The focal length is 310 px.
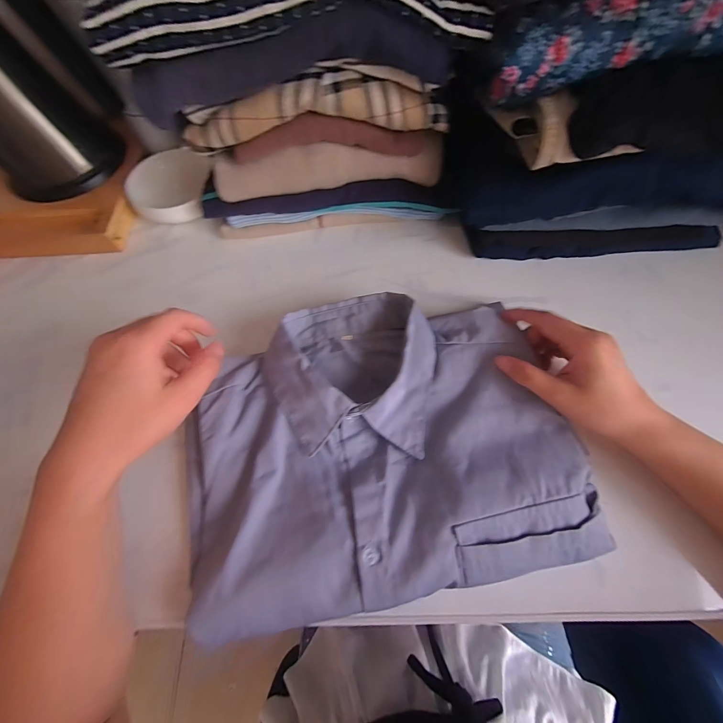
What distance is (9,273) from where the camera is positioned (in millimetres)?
376

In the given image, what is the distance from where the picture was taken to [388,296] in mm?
313

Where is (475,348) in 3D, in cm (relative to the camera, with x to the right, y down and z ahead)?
(10.8, -1.2, 29.3)

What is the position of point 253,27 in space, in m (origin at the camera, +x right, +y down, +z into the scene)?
(-0.080, -0.246, 0.227)

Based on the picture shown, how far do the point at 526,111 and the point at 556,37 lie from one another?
59 millimetres

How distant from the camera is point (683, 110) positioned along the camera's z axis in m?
0.23

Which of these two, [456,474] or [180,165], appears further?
[180,165]

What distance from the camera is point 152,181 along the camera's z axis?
1.351 ft

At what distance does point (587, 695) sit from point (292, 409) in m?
0.49

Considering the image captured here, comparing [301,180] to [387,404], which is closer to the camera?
[387,404]

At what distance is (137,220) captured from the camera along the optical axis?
1.344ft

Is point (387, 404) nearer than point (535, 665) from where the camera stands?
Yes

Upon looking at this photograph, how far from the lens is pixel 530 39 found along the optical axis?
225 millimetres

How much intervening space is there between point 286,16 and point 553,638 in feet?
2.38

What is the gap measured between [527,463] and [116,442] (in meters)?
0.30

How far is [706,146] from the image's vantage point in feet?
0.79

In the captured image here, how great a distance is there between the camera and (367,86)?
0.27 meters

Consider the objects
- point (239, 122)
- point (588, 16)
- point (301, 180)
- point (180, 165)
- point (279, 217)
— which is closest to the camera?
point (588, 16)

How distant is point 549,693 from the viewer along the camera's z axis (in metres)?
0.37

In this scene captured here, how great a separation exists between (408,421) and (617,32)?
1.065ft

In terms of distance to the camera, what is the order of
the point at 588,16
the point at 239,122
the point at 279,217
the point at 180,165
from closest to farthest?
the point at 588,16
the point at 239,122
the point at 279,217
the point at 180,165

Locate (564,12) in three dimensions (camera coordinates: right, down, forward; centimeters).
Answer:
(14.4, -24.8, 22.0)

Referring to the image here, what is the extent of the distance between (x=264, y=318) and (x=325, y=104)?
21.6cm
